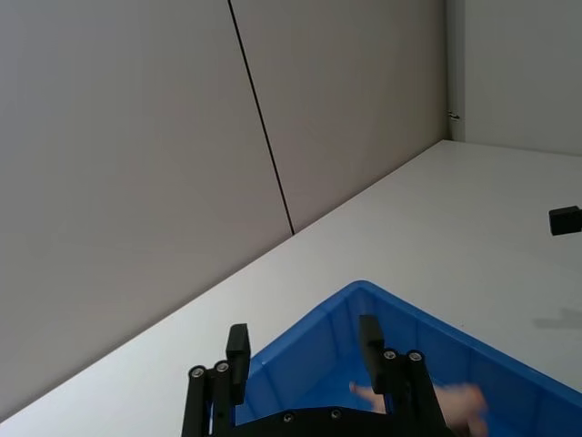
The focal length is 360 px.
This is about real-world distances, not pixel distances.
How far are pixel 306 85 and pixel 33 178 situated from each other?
1.186ft

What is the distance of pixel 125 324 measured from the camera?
1.441 ft

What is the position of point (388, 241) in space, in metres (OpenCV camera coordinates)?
(0.136, 0.041, 0.506)

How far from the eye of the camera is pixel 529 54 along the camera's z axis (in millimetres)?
591

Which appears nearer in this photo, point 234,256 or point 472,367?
point 472,367

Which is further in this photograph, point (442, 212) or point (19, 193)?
point (442, 212)

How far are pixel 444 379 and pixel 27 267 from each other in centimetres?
41.0

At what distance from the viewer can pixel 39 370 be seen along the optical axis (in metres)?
0.39

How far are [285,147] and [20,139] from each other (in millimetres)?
318

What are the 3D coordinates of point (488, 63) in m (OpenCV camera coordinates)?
(0.358, -0.273, 0.649)

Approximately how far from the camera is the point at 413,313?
295mm

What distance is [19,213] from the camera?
347 mm

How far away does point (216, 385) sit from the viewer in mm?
146

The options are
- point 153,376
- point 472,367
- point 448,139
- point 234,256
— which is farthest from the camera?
point 448,139

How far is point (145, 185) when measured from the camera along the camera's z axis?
41.8cm

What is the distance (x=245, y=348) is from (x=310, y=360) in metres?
0.17

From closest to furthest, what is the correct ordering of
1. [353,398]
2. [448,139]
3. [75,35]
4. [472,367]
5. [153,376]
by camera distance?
[472,367], [353,398], [75,35], [153,376], [448,139]

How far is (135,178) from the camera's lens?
1.338 ft

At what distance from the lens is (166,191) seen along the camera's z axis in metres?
0.43

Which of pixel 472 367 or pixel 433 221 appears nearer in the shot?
pixel 472 367

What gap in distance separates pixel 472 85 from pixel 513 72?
76 millimetres

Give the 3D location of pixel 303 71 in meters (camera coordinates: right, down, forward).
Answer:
(0.015, -0.205, 0.518)

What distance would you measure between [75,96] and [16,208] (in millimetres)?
124
